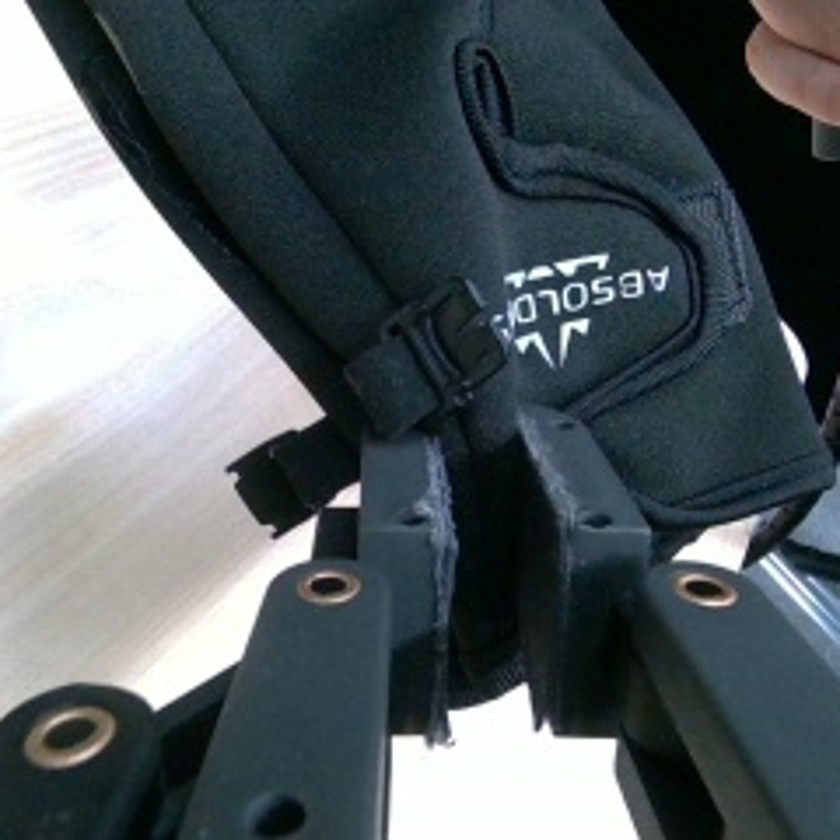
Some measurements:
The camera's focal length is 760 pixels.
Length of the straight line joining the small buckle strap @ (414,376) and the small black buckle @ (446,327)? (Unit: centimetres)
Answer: 0.7 cm
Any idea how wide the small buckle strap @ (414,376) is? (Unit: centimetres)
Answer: 1.9 cm
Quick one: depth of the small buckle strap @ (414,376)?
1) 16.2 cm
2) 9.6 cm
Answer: 2) 9.6 cm
